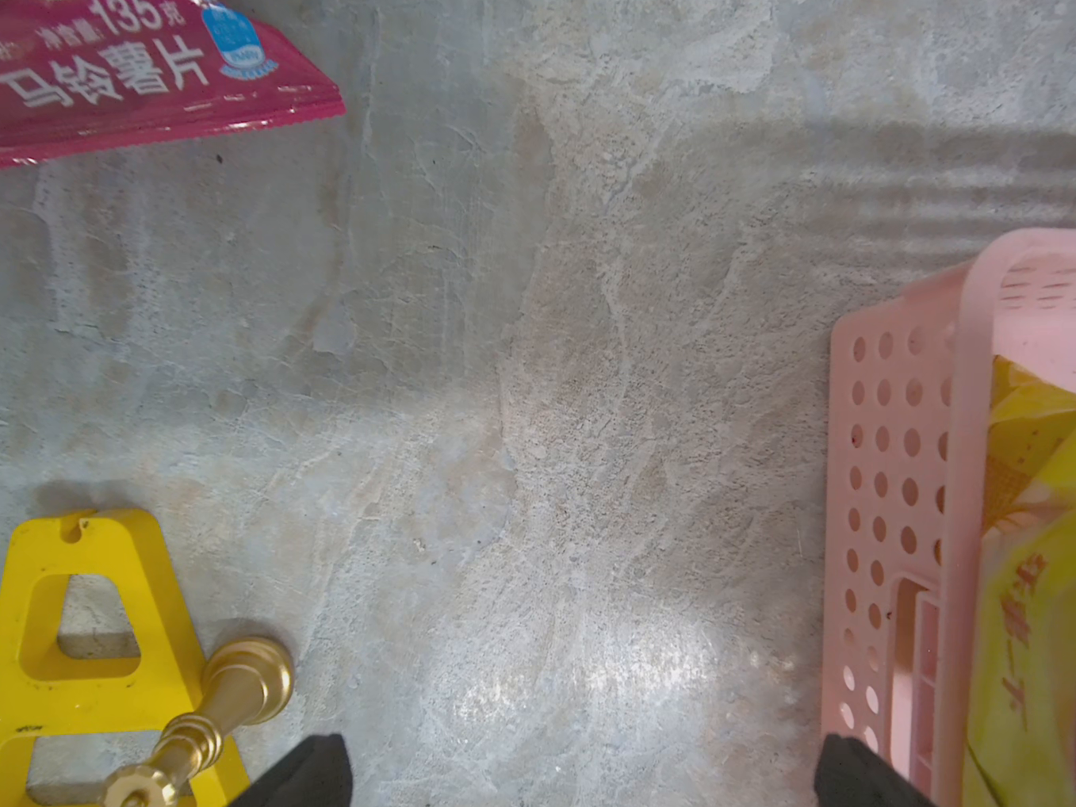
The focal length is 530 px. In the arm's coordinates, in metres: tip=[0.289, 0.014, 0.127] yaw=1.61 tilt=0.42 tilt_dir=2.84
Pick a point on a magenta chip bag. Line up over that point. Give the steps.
Magenta chip bag: pixel (52, 63)
Spot straight below the gripper: (540, 565)
Offset right in the image ~ -0.120 m
Offset up in the image ~ 0.136 m
Image right, in the arm's axes = (cos(yaw), sin(yaw)) = (cos(1.61), sin(1.61)) = (-0.039, 0.999)
Image up, in the arm's axes = (-sin(yaw), cos(yaw)) = (-0.999, -0.039)
Move = offset right * image right + offset up * image up = -0.120 * (-0.039, 0.999) + 0.136 * (-0.999, -0.039) = (-0.131, -0.125) m
Target = tip + move = (0.289, 0.014) + (-0.131, -0.125) = (0.158, -0.111) m
Distance to move = sqrt((-0.131)**2 + (-0.125)**2) = 0.181 m
Lined up to begin with (within 0.02 m)? 0.181 >= 0.02, so no
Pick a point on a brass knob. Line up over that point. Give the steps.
Brass knob: pixel (208, 720)
Spot straight below the gripper: (540, 565)
Offset right in the image ~ -0.103 m
Offset up in the image ~ -0.032 m
Image right, in the arm's axes = (cos(yaw), sin(yaw)) = (cos(1.61), sin(1.61)) = (-0.039, 0.999)
Image up, in the arm's axes = (-sin(yaw), cos(yaw)) = (-0.999, -0.039)
Move = offset right * image right + offset up * image up = -0.103 * (-0.039, 0.999) + (-0.032) * (-0.999, -0.039) = (0.036, -0.102) m
Target = tip + move = (0.289, 0.014) + (0.036, -0.102) = (0.325, -0.088) m
Distance to move = sqrt(0.036**2 + (-0.102)**2) = 0.108 m
Lined up to begin with (within 0.02 m)? 0.108 >= 0.02, so no
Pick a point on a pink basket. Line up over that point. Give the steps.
Pink basket: pixel (893, 449)
Spot straight below the gripper: (540, 565)
Offset right in the image ~ 0.114 m
Offset up in the image ~ 0.046 m
Image right, in the arm's axes = (cos(yaw), sin(yaw)) = (cos(1.61), sin(1.61)) = (-0.039, 0.999)
Image up, in the arm's axes = (-sin(yaw), cos(yaw)) = (-0.999, -0.039)
Move = offset right * image right + offset up * image up = 0.114 * (-0.039, 0.999) + 0.046 * (-0.999, -0.039) = (-0.050, 0.112) m
Target = tip + move = (0.289, 0.014) + (-0.050, 0.112) = (0.239, 0.126) m
Distance to move = sqrt((-0.050)**2 + 0.112**2) = 0.123 m
Lined up to begin with (within 0.02 m)? 0.123 >= 0.02, so no
